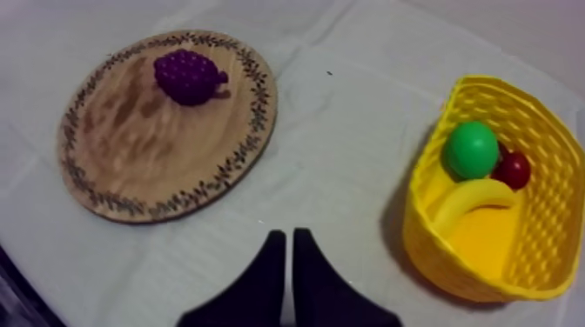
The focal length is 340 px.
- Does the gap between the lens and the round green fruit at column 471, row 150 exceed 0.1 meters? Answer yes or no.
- yes
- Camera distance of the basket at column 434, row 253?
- Close to 0.237 meters.
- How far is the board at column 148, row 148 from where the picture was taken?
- Depth: 0.369 meters.
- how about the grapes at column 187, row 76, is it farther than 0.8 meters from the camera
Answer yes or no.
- no
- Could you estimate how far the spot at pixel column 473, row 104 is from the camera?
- It's 0.340 meters away.
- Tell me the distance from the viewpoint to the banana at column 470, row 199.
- Close to 0.323 meters.
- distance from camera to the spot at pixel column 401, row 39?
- 0.491 meters.
